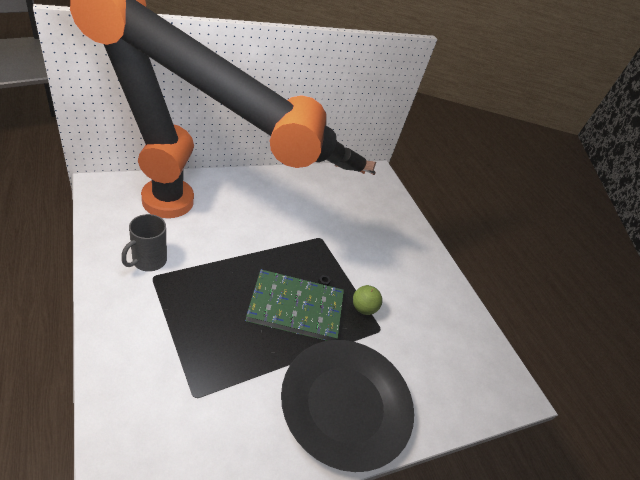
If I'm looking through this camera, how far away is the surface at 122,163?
~124 centimeters
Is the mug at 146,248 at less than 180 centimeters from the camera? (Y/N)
Y
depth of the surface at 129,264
~101 centimeters
